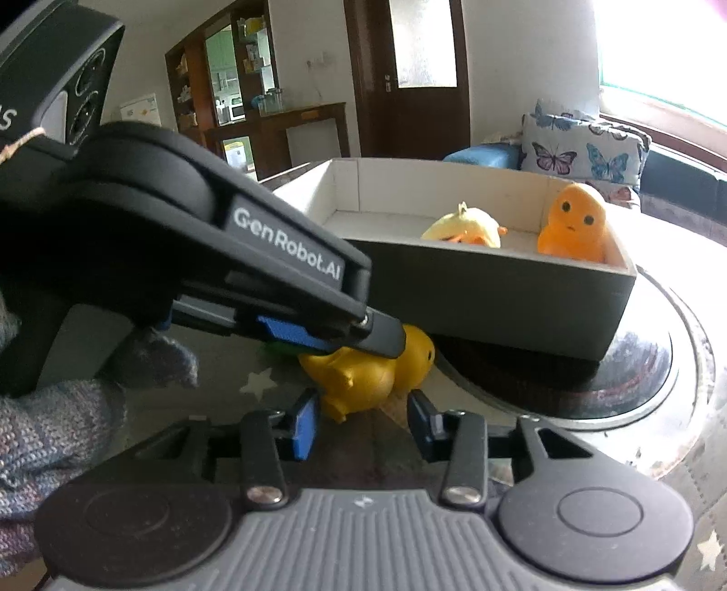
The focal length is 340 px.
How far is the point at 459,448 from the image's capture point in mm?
74

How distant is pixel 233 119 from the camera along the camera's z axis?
12.257 feet

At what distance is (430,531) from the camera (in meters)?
0.047

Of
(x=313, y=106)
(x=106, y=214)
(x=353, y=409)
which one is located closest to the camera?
(x=106, y=214)

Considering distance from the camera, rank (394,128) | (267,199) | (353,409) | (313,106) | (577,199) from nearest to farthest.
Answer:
1. (267,199)
2. (353,409)
3. (577,199)
4. (313,106)
5. (394,128)

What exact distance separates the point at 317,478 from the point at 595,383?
0.177 meters

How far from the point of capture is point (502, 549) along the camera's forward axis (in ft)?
0.135

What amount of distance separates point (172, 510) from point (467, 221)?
0.244 metres

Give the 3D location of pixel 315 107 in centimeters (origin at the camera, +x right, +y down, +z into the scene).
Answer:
(-33.7, -144.5, 202.9)

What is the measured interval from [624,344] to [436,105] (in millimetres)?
2318

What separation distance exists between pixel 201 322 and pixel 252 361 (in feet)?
0.286

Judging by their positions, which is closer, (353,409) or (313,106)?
(353,409)

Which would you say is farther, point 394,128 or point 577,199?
point 394,128

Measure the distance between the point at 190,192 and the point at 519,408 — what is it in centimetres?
18.6

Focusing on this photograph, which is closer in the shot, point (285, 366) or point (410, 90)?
point (285, 366)

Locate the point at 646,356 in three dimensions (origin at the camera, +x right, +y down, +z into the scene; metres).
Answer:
(0.211, 0.031, 0.185)

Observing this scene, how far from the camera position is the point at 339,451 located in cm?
16.3

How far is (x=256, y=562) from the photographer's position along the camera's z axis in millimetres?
38

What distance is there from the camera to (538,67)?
4.256ft

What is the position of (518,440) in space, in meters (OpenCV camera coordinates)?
(0.042, 0.034, 0.081)

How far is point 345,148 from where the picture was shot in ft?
7.912

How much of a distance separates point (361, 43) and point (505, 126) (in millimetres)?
1212

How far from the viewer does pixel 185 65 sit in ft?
9.708
